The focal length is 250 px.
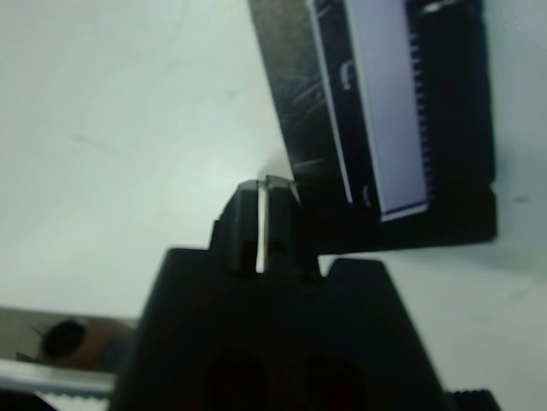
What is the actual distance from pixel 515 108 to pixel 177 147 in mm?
146

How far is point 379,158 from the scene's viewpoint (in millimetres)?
101

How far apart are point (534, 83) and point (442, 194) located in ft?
0.157

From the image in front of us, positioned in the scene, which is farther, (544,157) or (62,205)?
(62,205)

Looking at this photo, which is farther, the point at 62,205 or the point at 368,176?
the point at 62,205

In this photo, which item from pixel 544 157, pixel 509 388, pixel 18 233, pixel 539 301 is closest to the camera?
pixel 544 157

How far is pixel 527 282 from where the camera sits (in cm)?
11.1

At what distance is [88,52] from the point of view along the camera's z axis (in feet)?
0.433

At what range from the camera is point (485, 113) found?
0.089 meters

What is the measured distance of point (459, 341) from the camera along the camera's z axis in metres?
0.133

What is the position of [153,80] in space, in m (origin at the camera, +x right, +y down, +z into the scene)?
(-0.054, -0.064, 0.126)

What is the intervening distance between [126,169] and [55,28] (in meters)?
0.082

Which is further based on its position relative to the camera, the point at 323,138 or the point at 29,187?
the point at 29,187

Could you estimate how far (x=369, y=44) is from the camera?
0.087m

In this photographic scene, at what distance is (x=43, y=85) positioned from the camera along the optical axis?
0.151 meters

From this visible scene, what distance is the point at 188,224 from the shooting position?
156 millimetres

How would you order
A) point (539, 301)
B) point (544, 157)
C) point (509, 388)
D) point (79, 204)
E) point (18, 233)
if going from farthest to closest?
point (18, 233), point (79, 204), point (509, 388), point (539, 301), point (544, 157)

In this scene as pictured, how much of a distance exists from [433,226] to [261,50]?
0.102 metres

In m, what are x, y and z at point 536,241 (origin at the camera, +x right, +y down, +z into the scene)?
(0.117, 0.015, 0.103)

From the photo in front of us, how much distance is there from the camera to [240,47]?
107 mm

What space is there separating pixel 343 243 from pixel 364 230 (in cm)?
1.1

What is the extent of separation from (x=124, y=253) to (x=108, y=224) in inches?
0.97

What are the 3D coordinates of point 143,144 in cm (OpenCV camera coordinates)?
(-6.7, -3.6, 14.4)
